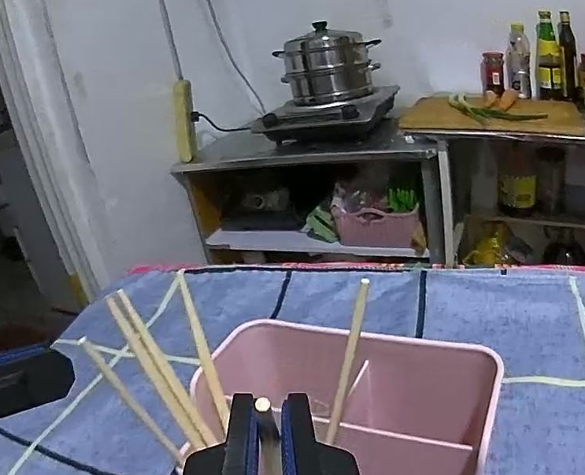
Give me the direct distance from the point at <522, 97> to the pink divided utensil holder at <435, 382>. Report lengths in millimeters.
Estimated: 1279 millimeters.
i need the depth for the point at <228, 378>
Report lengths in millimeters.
About 258 millimeters from the camera.
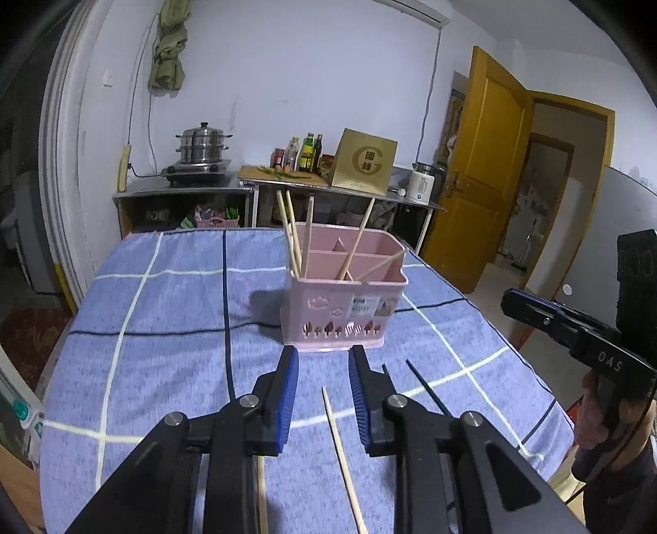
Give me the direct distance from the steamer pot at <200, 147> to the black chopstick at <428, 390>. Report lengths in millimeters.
Estimated: 1328 millimeters.
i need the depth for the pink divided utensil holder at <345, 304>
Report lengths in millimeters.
About 299 millimeters from the camera.
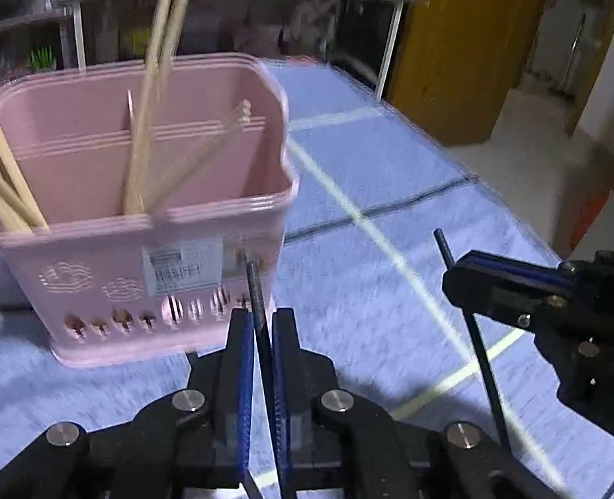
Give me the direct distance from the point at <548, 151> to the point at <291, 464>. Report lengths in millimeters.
Estimated: 2662 millimeters.
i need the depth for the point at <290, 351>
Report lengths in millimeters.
About 100 millimeters from the camera.
